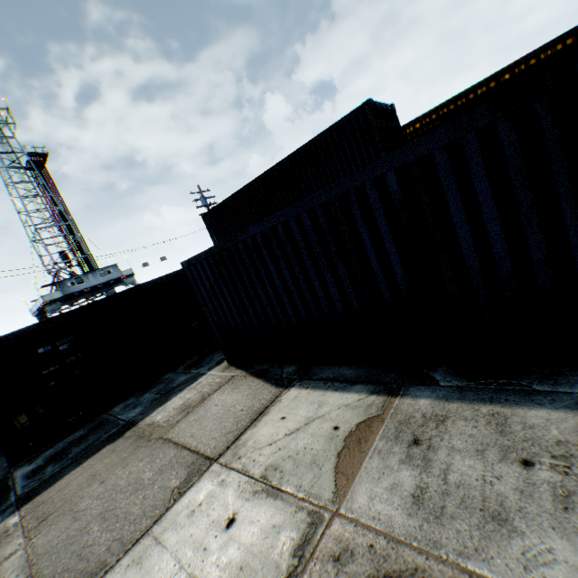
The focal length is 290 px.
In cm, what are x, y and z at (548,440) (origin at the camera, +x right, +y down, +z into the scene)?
(232, 135, 258)

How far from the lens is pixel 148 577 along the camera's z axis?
2.85 meters

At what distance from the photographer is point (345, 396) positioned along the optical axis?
4391mm

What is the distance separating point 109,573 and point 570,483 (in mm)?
4413

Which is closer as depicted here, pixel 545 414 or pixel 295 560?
pixel 295 560

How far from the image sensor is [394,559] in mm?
2193

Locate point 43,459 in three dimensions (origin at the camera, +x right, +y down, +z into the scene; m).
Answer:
(-5.69, 3.95, 6.71)

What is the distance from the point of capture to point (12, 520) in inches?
188

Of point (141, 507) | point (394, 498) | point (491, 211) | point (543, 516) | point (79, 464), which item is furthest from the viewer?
point (79, 464)

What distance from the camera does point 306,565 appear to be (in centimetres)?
239

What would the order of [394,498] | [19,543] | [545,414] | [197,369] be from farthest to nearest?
[197,369]
[19,543]
[545,414]
[394,498]

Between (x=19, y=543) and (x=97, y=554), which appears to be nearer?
(x=97, y=554)

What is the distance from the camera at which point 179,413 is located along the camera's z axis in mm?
6180

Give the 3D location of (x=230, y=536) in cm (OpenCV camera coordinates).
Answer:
(-59, 250, 292)

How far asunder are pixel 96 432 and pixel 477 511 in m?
7.97

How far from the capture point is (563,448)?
247cm

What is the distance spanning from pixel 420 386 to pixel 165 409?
5556 mm

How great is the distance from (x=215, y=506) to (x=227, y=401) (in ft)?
8.16

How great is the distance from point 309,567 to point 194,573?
1162 mm

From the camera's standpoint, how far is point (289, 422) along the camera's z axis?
14.3ft

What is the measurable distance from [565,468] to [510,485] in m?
0.45

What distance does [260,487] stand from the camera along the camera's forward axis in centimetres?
337

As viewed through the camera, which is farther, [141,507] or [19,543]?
[19,543]
